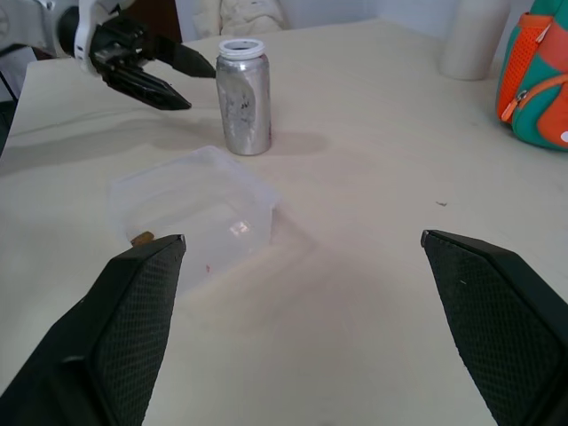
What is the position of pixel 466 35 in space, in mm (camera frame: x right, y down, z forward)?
(283, -262, 528)

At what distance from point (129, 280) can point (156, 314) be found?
0.01 m

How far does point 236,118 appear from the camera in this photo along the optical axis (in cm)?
34.3

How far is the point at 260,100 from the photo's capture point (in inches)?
13.61

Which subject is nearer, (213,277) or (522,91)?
(213,277)

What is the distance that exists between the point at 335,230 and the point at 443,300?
0.20 m

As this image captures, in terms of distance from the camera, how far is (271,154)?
38.8 cm

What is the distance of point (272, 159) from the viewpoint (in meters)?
0.38

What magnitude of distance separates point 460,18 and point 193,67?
416 millimetres

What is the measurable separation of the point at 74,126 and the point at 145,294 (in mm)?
446

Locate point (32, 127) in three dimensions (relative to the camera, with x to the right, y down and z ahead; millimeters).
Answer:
(-307, -103, 442)

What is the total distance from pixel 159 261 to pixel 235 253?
19.3 centimetres

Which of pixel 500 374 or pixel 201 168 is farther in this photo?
pixel 201 168

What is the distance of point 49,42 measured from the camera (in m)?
0.32

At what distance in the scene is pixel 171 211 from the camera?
1.028 ft

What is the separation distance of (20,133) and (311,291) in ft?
1.35

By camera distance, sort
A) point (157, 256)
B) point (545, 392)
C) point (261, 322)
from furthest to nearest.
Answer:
1. point (261, 322)
2. point (157, 256)
3. point (545, 392)

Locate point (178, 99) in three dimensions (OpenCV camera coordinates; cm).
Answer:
(-9.6, -10.7, 34.5)

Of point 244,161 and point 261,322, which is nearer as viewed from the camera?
point 261,322

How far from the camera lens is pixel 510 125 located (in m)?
0.43

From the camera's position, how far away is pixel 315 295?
244 mm

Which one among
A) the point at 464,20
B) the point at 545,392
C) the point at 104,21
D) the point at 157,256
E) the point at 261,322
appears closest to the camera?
the point at 545,392

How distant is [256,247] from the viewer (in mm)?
278
